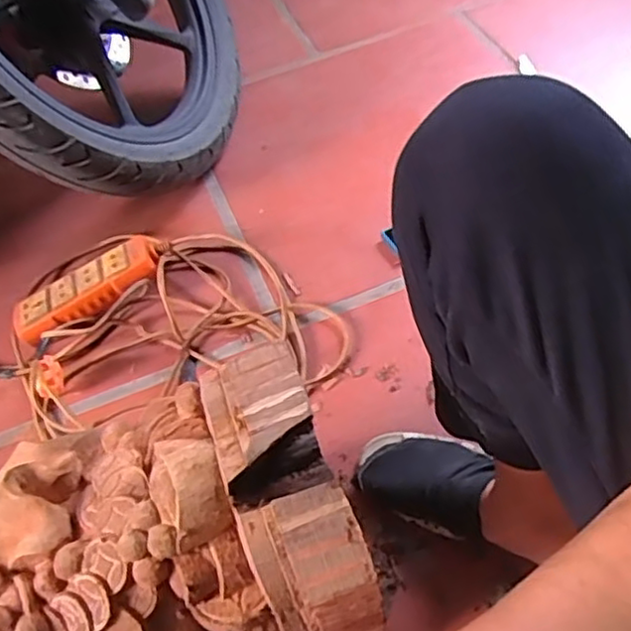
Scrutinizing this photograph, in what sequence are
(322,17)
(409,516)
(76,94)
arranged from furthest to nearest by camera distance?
(322,17), (76,94), (409,516)

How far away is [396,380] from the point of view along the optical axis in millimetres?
754

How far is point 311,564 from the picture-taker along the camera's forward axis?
0.355m

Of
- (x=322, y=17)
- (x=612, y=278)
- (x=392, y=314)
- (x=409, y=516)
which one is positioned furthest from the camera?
(x=322, y=17)

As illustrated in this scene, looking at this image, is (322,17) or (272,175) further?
(322,17)

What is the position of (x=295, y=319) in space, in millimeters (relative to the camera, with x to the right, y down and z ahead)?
(-25, 6, 815)

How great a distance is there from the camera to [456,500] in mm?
608

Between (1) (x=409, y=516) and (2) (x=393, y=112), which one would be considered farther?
(2) (x=393, y=112)

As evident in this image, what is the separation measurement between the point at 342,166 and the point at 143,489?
2.251ft

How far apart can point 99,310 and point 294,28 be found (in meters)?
0.691

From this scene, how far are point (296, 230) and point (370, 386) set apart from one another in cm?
27.3

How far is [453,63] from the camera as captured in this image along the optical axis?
1.128 metres

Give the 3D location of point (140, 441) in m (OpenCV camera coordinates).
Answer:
(-0.121, 0.087, 0.450)

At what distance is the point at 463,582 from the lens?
0.605 metres

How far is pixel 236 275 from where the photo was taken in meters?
0.881

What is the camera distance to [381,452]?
677 millimetres

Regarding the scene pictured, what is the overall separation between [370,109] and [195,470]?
0.808 m

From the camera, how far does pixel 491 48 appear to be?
113.0 centimetres

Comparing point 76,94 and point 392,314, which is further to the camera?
point 76,94

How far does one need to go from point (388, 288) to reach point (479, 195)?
0.529 metres

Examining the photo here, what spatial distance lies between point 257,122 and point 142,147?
255 millimetres

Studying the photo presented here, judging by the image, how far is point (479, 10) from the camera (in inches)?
48.18

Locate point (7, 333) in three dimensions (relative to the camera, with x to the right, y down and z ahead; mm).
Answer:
(-397, 24, 850)
